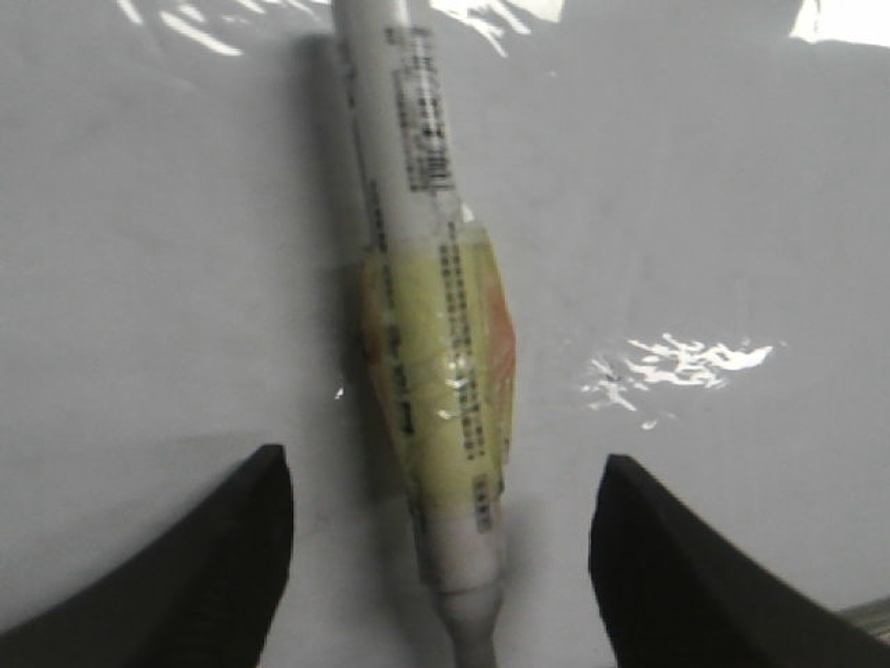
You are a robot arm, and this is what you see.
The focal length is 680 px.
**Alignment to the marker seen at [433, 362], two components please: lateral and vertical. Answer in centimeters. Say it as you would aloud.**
Zero centimetres to the left; three centimetres up

